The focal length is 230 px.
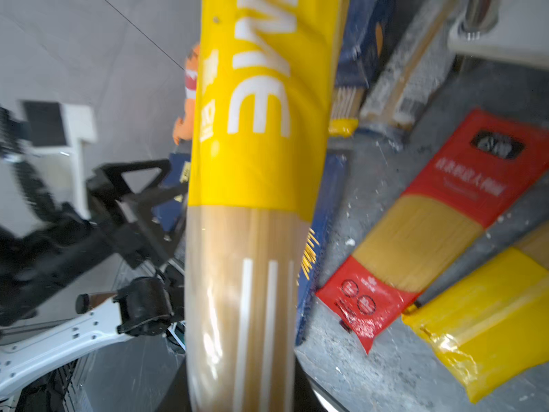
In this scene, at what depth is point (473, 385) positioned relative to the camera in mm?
262

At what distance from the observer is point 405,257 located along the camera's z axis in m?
0.30

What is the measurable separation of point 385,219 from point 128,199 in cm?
30.1

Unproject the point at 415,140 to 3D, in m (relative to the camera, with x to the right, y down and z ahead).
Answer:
(0.187, -0.083, 0.343)

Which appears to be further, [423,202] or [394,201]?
[394,201]

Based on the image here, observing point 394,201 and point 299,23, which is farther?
point 394,201

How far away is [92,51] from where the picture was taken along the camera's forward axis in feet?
1.46

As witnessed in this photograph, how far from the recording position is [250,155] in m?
0.06

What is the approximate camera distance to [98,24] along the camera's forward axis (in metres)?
0.44

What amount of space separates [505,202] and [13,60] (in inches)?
29.60

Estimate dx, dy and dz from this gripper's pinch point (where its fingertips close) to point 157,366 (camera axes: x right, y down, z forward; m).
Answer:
(-0.243, 0.280, 0.381)

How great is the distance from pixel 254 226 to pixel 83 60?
0.62 m

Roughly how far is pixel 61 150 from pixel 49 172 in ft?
0.07

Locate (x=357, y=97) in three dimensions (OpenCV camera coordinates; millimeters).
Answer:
(118, -150, 361)

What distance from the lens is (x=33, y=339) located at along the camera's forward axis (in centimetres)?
29.4

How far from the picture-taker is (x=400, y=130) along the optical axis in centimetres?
33.0

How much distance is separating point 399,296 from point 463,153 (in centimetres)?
17.0

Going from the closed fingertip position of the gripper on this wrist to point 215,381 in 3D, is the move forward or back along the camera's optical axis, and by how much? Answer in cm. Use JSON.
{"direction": "back", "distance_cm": 3.8}

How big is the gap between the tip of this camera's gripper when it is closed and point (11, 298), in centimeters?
20.3

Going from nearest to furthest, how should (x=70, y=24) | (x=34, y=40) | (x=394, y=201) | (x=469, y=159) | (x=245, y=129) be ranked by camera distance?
1. (x=245, y=129)
2. (x=469, y=159)
3. (x=394, y=201)
4. (x=34, y=40)
5. (x=70, y=24)

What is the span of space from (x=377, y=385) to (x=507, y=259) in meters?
0.20

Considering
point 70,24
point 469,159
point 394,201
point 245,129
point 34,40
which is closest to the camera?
point 245,129

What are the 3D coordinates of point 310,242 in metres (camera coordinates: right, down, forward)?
(0.049, 0.050, 0.347)

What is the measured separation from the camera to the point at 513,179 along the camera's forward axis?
27.3 centimetres

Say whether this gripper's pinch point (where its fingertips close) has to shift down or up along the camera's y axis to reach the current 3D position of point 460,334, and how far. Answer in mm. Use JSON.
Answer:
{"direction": "down", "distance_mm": 74}

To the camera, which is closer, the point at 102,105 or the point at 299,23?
the point at 299,23

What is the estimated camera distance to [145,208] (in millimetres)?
176
